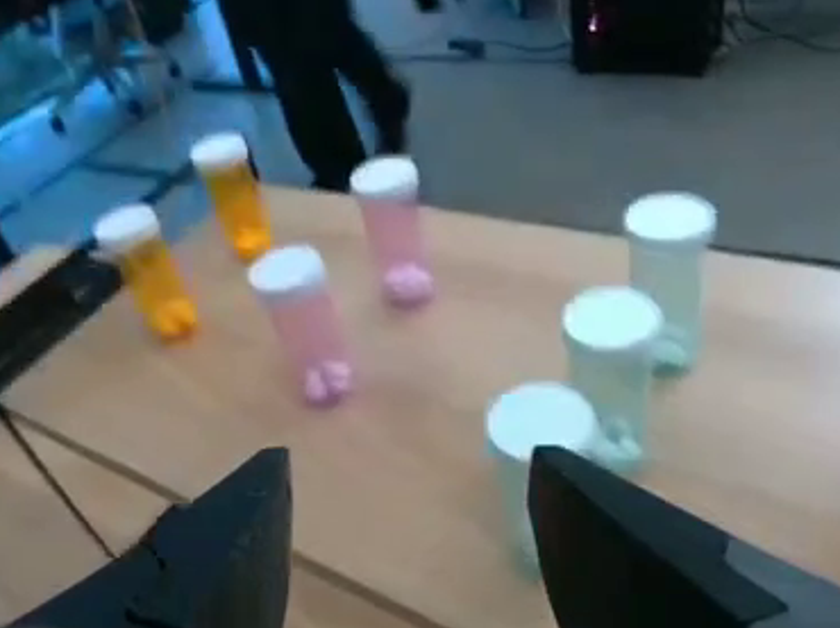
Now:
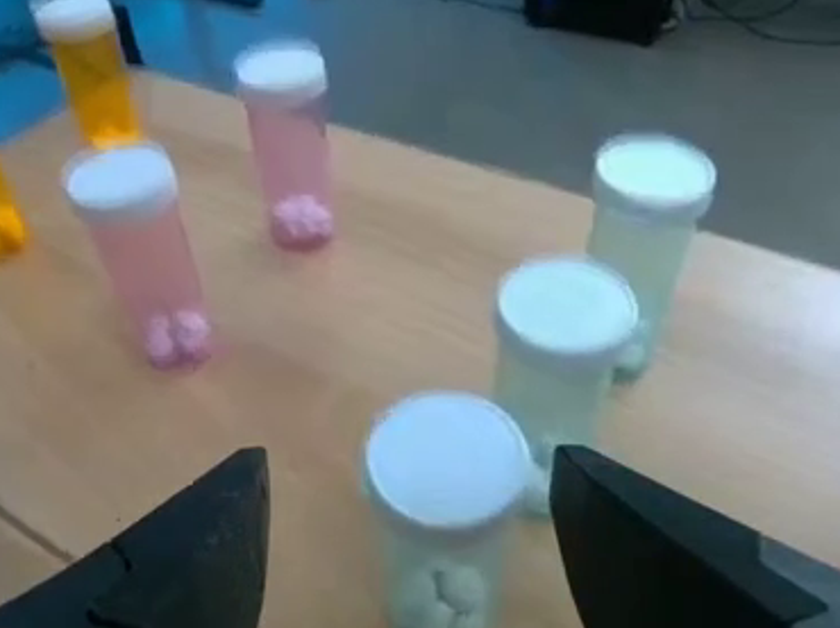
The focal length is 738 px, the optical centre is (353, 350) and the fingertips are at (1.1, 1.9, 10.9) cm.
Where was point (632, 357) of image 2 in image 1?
[673, 354]
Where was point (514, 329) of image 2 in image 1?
[577, 340]
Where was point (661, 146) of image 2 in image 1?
[672, 199]
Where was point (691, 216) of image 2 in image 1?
[703, 247]
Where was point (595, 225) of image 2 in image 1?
[632, 261]
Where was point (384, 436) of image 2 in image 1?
[499, 413]
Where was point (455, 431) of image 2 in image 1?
[548, 407]
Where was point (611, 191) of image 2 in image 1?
[638, 238]
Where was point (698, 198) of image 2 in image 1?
[704, 234]
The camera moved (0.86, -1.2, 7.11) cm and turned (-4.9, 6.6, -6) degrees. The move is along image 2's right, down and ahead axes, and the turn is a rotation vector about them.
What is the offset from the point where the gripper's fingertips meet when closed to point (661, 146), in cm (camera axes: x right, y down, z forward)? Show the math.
In image 1: (672, 199)
Lens distortion: small
Without the rotation = (672, 199) rotated by (4.9, -6.6, 6) degrees = (597, 169)
Parallax in x = 597 - 661 = -64 px
Pixels from centre = 597 - 353 = 244 px
Depth = (focal length · move right - pixels from centre · move ahead) / parallax = (738 · 0.86 - 244 · 7.11) / (-64) = (634.68 - 1734.84) / (-64) = -1100.16 / (-64) = 17.2 cm
Right of the camera = (x - centre x) · depth / focal length = (661 - 353) · 17.2 / 738 = 7.2 cm
Down from the camera = (y - centre y) · depth / focal length = (146 - 350) · 17.2 / 738 = -4.8 cm
Offset = (right, down, depth) - fingertips = (7.2, -4.8, 17.2) - (1.1, 1.9, 10.9) = (6.1, -6.7, 6.3) cm
Would the fingertips close on that exact spot? no
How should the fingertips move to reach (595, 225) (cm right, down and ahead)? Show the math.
In image 1: (632, 261)
Lens distortion: small
Without the rotation = (632, 261) rotated by (4.9, -6.6, 6) degrees = (552, 225)
Parallax in x = 552 - 595 = -43 px
Pixels from centre = 552 - 353 = 199 px
Depth = (focal length · move right - pixels from centre · move ahead) / parallax = (738 · 0.86 - 199 · 7.11) / (-43) = (634.68 - 1414.89) / (-43) = -780.21 / (-43) = 18.1 cm
Right of the camera = (x - centre x) · depth / focal length = (595 - 353) · 18.1 / 738 = 5.9 cm
Down from the camera = (y - centre y) · depth / focal length = (225 - 350) · 18.1 / 738 = -3.1 cm
Offset = (right, down, depth) - fingertips = (5.9, -3.1, 18.1) - (1.1, 1.9, 10.9) = (4.8, -5.0, 7.2) cm
Would the fingertips close on that exact spot? no
